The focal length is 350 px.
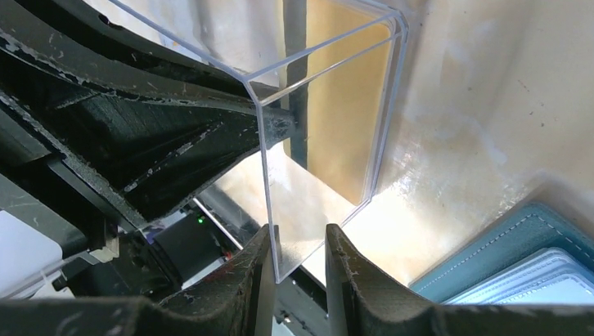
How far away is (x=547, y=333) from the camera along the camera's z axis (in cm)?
3.0

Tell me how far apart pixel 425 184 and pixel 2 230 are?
0.673m

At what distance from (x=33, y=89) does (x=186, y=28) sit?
14.0cm

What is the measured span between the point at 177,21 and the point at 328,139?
5.67 inches

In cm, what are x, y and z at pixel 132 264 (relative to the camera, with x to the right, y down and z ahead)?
(-15.7, 9.3, 34.0)

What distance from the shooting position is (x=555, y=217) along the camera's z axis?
0.100m

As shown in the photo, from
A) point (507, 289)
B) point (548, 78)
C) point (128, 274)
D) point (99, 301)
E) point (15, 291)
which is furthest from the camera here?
point (15, 291)

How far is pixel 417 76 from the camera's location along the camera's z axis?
11.8cm

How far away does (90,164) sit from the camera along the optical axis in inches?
4.89

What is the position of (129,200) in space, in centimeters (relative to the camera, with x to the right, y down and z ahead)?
(-6.6, 1.3, 14.1)

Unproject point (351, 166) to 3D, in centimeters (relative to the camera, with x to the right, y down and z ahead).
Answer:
(2.5, -0.1, 16.3)

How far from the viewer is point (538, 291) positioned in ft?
0.348

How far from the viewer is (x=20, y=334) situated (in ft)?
0.103

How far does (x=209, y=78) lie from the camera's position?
0.152 metres

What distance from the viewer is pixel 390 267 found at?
0.621 ft

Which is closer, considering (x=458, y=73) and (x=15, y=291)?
(x=458, y=73)

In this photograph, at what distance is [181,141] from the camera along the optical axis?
0.144 metres

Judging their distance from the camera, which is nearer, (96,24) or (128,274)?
(96,24)

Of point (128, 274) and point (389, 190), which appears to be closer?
point (389, 190)

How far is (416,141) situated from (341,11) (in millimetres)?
55

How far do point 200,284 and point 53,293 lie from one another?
1.035 ft

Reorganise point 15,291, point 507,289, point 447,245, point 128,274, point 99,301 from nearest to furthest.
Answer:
point 99,301
point 507,289
point 447,245
point 128,274
point 15,291

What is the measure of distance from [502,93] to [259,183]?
0.633ft
